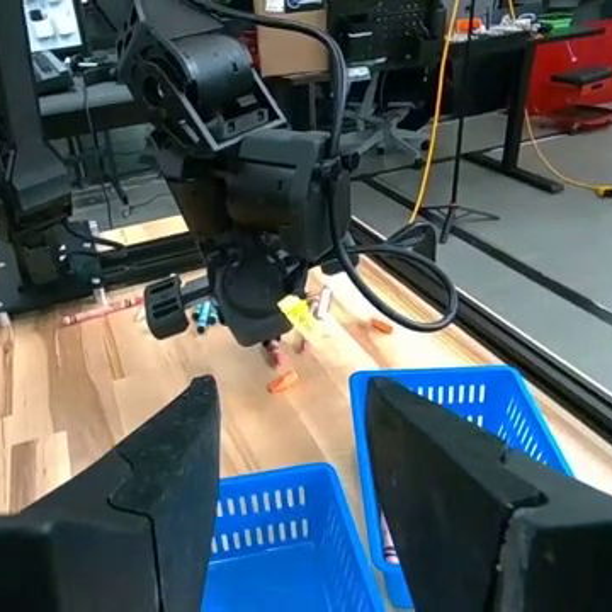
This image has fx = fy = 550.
left or right of the gripper, the small blue basket at [481, 391]?
Right.
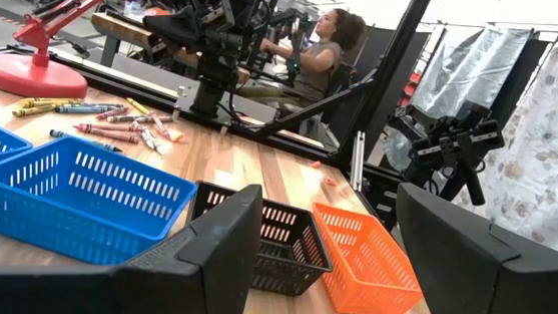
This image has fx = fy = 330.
left or right of the gripper, the blue basket at [83, 202]?
Left.
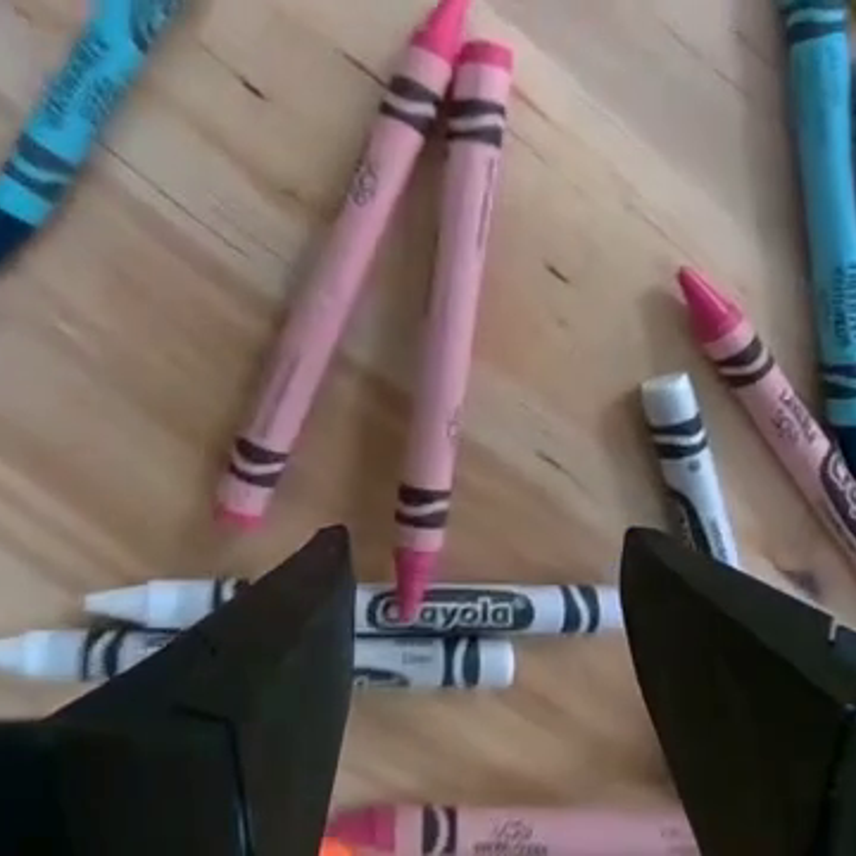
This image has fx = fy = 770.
left or right of the gripper, the pink crayon at [750, 369]?
Right.
